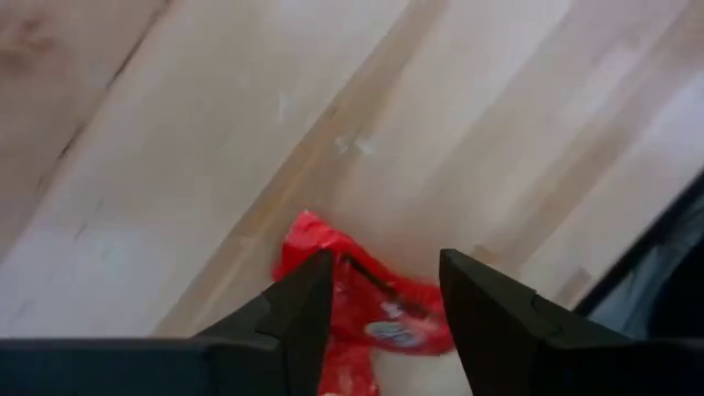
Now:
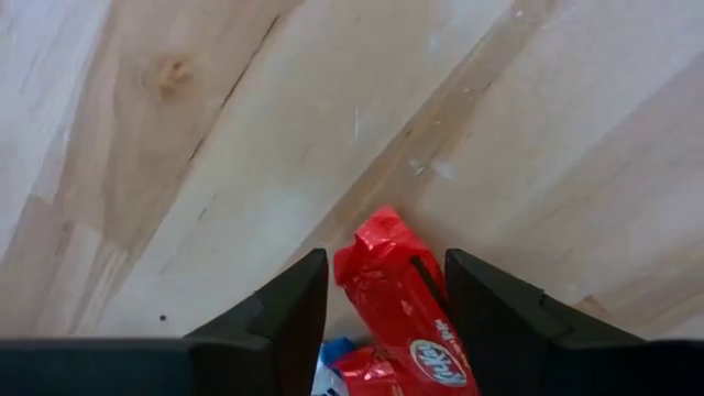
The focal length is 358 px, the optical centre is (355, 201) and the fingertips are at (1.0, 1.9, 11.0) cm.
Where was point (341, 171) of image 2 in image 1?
[265, 156]
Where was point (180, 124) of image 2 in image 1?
[43, 107]
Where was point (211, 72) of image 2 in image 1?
[87, 39]
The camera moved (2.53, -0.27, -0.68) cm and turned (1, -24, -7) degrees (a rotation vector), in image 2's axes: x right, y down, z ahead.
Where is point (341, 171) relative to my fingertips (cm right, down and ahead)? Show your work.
Same point in image 1: (265, 156)
Lens distortion: small
With the camera's turn undone = (265, 156) rotated by (-1, 24, 7) degrees = (423, 162)
Shift in x = 423 − 341 = 82 px
Pixels from centre = 423 − 355 = 68 px
Depth = (focal length × move right − pixels from centre × move ahead) ÷ shift = (358 × 2.53 − 68 × (-0.68)) ÷ 82 = (905.74 − (-46.24)) ÷ 82 = 951.98 ÷ 82 = 11.6 cm
Right of the camera = (x − centre x) × depth ÷ focal length = (341 − 355) × 11.6 ÷ 358 = -0.5 cm
Down from the camera = (y − centre y) × depth ÷ focal length = (171 − 201) × 11.6 ÷ 358 = -1.0 cm
Offset = (right, down, depth) − fingertips = (-0.5, -1.0, 11.6) − (1.0, 1.9, 11.0) = (-1.5, -2.9, 0.6) cm
Between the fingers? no
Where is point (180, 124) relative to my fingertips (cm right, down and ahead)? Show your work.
Same point in image 1: (43, 107)
Lens distortion: small
With the camera's turn undone = (43, 107) rotated by (-1, 24, 7) degrees = (255, 111)
Shift in x = 255 − 180 = 75 px
Pixels from centre = 255 − 355 = -100 px
Depth = (focal length × move right − pixels from centre × move ahead) ÷ shift = (358 × 2.53 − (-100) × (-0.68)) ÷ 75 = (905.74 − 68) ÷ 75 = 837.74 ÷ 75 = 11.2 cm
Right of the camera = (x − centre x) × depth ÷ focal length = (180 − 355) × 11.2 ÷ 358 = -5.5 cm
Down from the camera = (y − centre y) × depth ÷ focal length = (124 − 201) × 11.2 ÷ 358 = -2.4 cm
Offset = (right, down, depth) − fingertips = (-5.5, -2.4, 11.2) − (1.0, 1.9, 11.0) = (-6.5, -4.3, 0.2) cm
Between the fingers? no
